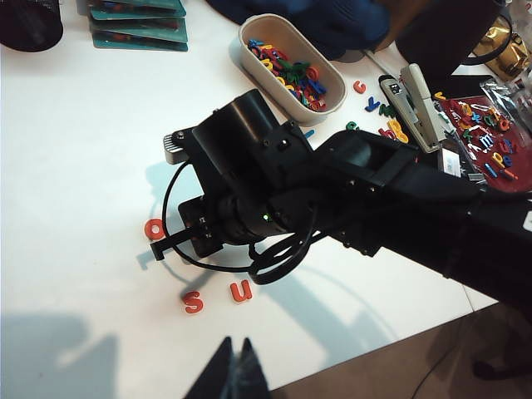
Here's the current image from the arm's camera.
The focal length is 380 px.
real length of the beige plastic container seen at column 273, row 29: 19 cm
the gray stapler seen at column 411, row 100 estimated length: 14 cm
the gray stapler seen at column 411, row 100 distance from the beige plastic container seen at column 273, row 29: 27 cm
